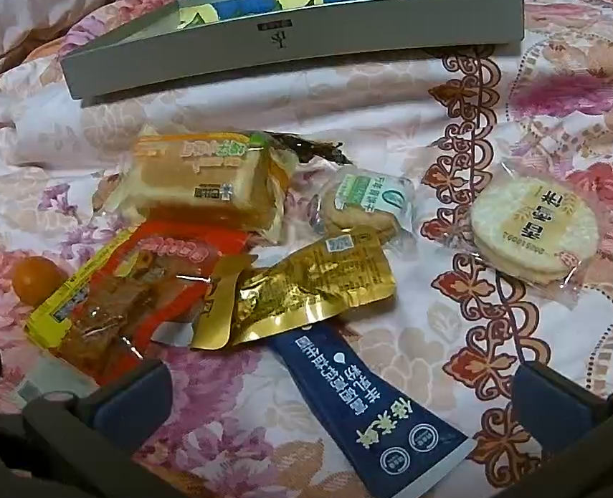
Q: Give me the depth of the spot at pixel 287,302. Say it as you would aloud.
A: Twenty-six centimetres.
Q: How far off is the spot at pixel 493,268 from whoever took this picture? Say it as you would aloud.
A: Twenty-seven centimetres.
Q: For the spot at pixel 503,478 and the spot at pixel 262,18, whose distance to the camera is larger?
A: The spot at pixel 262,18.
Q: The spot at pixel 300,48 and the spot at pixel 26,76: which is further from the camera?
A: The spot at pixel 26,76.
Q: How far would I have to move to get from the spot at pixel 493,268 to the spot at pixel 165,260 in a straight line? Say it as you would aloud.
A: Nineteen centimetres.
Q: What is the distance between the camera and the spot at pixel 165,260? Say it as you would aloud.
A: Thirty-one centimetres.
